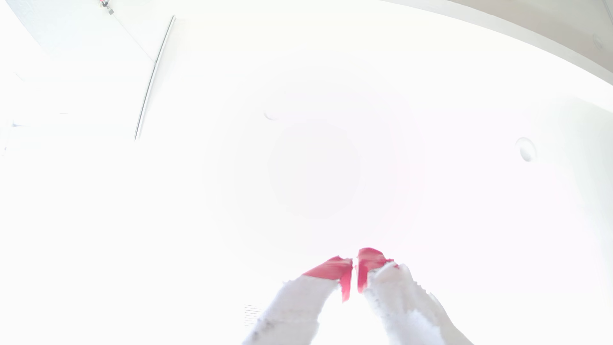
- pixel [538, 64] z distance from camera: 14.7 inches
